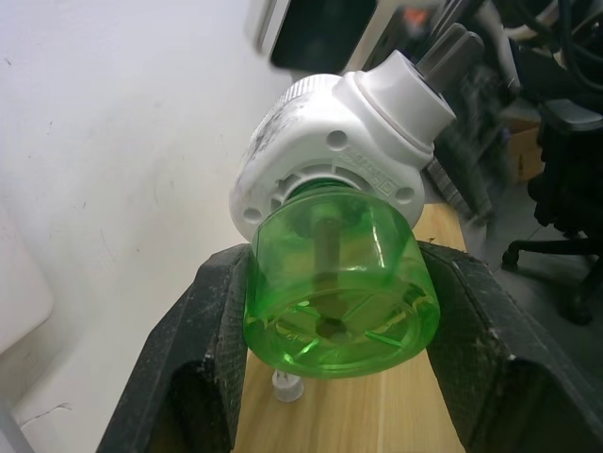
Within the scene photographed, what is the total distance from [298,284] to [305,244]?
11 mm

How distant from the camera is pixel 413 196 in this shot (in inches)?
4.12

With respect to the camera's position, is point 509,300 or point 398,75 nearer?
point 509,300

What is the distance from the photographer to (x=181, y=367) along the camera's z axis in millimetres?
57

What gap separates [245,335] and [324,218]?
3.1cm

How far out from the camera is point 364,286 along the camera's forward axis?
0.239ft

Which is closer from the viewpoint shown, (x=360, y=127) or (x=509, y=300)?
(x=509, y=300)

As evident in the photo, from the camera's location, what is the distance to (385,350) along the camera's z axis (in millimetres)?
85

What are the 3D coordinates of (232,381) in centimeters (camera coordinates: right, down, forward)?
(-1.3, 2.9, 6.8)

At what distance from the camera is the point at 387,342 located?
0.08 metres

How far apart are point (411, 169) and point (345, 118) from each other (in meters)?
0.02

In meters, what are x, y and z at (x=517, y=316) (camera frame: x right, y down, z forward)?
(0.037, 0.016, 0.063)

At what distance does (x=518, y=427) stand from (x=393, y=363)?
30 millimetres

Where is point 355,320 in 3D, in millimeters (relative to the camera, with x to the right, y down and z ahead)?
(12, 21, 81)

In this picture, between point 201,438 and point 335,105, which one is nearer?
point 201,438

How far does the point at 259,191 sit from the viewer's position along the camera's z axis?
10.8 cm

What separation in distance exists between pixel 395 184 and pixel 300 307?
0.148 ft

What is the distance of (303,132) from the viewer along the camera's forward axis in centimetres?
9.6

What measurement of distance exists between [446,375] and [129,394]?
0.198ft

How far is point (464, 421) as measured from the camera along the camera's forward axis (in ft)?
0.22

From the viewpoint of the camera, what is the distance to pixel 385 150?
9.8 cm
